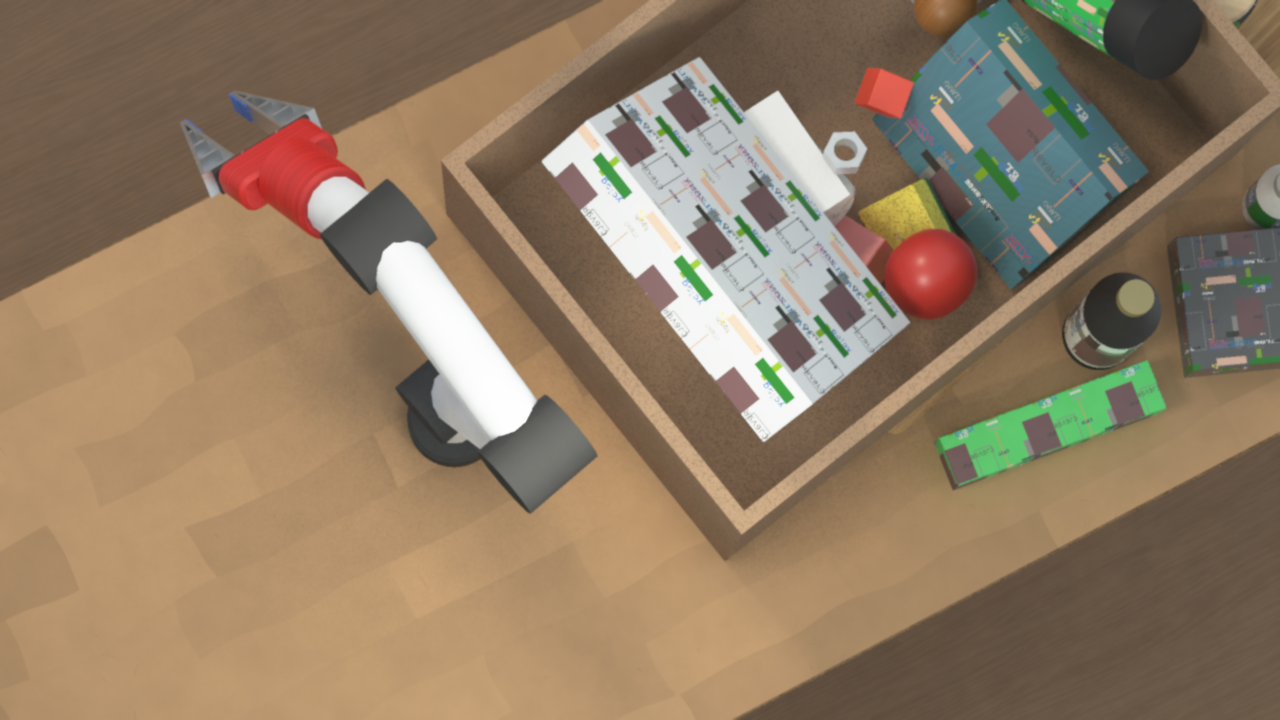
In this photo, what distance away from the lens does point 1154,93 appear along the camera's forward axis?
3.014 metres

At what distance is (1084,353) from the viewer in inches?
115.36

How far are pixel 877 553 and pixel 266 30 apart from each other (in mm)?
1064

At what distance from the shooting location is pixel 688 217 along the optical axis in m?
2.673

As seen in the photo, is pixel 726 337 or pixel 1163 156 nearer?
pixel 726 337

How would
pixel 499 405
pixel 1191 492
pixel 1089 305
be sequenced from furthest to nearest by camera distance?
pixel 1191 492 → pixel 1089 305 → pixel 499 405

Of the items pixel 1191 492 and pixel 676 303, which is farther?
pixel 1191 492

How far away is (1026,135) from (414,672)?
0.711 metres

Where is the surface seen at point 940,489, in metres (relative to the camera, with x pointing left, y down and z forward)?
(-0.268, 0.116, 2.953)

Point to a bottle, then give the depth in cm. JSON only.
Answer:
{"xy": [1111, 321], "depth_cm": 282.7}

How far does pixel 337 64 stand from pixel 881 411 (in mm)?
1093

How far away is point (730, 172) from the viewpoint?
2757 millimetres

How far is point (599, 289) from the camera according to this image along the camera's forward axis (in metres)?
2.965

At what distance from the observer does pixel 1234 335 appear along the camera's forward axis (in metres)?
2.945

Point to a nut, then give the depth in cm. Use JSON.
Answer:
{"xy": [849, 141], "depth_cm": 283.4}

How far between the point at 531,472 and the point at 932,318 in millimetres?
508

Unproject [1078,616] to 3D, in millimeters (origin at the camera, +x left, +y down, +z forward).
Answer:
(-471, 275, 3552)

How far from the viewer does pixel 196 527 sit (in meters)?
2.923

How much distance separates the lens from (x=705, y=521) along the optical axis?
9.385ft
